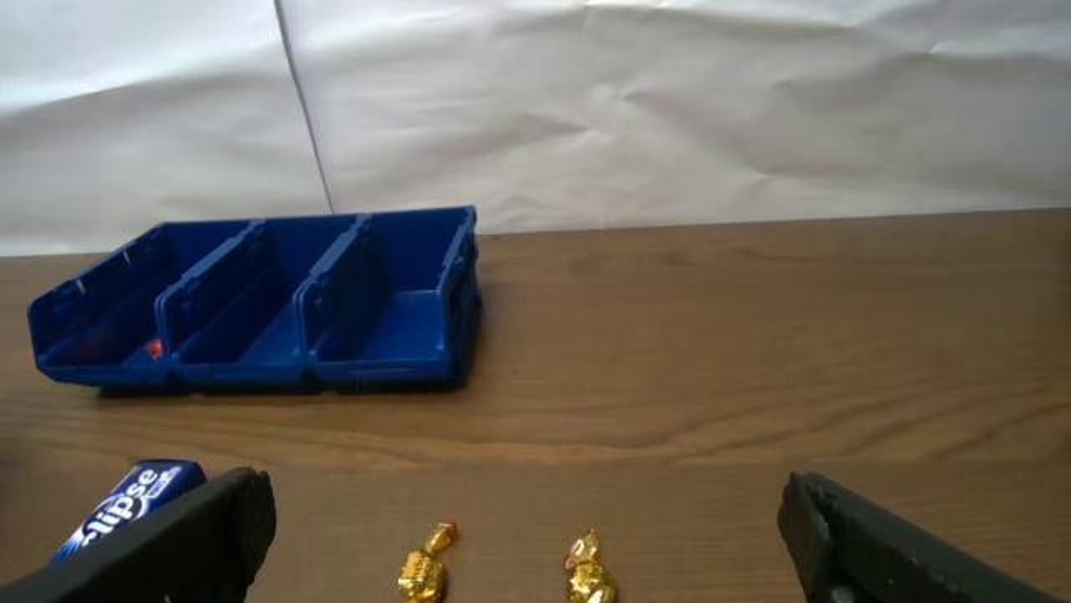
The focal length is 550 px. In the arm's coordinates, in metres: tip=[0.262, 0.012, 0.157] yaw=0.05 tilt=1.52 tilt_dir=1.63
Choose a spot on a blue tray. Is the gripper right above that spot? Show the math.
Blue tray: pixel (318, 300)
Where the gripper would land: below the image
Offset right in the image ≈ -0.159 m
Offset up in the image ≈ 0.245 m
Image right, in the arm's axes = (cos(yaw), sin(yaw)) = (cos(0.05), sin(0.05)) = (0.999, 0.050)
Image up, in the arm's axes = (-sin(yaw), cos(yaw)) = (-0.050, 0.999)
Move = offset right × image right + offset up × image up = -0.159 × (0.999, 0.050) + 0.245 × (-0.050, 0.999) = (-0.171, 0.237) m
Goal = tip + move = (0.262, 0.012) + (-0.171, 0.237) = (0.091, 0.249) m
Length of the move = √((-0.171)² + 0.237²) = 0.292 m
Lined up (within 0.02 m)? 0.292 ≥ 0.02, so no
